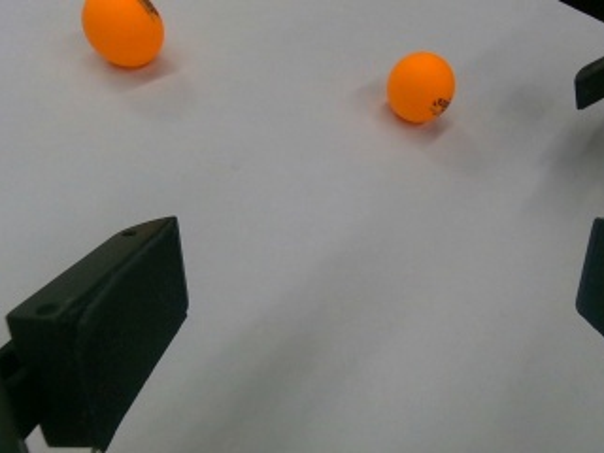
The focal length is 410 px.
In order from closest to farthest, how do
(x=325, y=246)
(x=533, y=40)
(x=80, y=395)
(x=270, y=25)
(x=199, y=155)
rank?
(x=80, y=395) < (x=325, y=246) < (x=199, y=155) < (x=270, y=25) < (x=533, y=40)

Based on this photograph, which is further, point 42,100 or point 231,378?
point 42,100

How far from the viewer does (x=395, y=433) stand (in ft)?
0.481

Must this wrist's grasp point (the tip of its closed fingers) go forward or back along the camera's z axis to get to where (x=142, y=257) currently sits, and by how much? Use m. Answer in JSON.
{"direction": "back", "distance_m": 0.033}

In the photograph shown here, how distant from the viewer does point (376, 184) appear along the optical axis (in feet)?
0.714

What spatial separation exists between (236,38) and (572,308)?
0.256 metres

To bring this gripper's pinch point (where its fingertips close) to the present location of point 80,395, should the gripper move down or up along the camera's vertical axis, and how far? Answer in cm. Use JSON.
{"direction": "down", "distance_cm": 1.9}

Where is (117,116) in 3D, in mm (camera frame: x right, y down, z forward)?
(-95, -58, 220)

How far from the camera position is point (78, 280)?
7.0cm

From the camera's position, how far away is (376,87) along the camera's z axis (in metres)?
0.268

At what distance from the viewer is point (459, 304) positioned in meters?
0.181

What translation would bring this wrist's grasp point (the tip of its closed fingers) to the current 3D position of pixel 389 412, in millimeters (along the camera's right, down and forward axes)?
(13, 63, 39)

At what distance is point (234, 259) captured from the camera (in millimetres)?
180

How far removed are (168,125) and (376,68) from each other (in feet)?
0.482

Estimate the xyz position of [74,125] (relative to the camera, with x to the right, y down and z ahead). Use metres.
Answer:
(-0.113, -0.050, 0.212)

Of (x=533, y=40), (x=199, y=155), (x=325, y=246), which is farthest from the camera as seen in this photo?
(x=533, y=40)

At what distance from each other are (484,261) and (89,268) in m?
0.178

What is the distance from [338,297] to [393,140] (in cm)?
11.1

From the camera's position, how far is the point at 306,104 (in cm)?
24.7

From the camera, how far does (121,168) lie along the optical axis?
201 mm

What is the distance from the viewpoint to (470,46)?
319 mm

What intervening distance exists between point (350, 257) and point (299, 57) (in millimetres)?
155

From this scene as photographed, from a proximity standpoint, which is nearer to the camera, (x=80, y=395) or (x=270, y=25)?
(x=80, y=395)

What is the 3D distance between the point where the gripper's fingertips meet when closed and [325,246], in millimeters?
80

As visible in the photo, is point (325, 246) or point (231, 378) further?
point (325, 246)

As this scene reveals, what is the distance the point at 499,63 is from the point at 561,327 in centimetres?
22.3

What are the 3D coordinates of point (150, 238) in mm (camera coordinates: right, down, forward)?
(-29, 2, 82)
